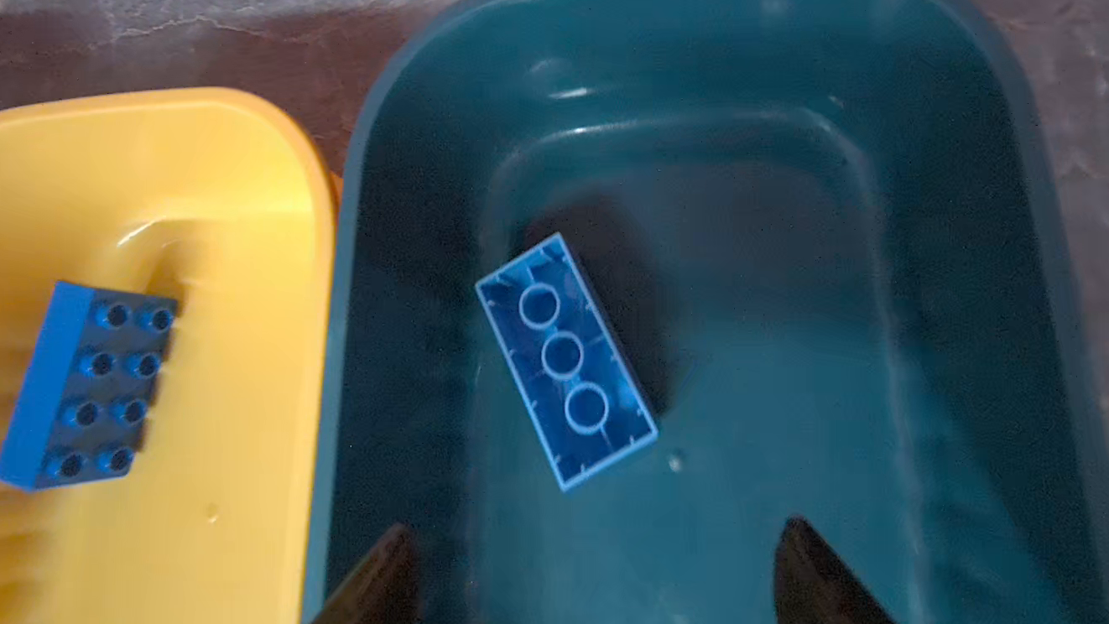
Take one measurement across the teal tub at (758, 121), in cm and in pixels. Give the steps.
Physical span ≈ 16.4 cm
Edge pixels: (328, 349), (1084, 352)
Span in pixels = sqrt((1084 - 328)^2 + (352 - 349)^2) = 756 px
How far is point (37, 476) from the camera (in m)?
0.19
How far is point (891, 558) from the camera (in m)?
0.16
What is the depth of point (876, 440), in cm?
16.6
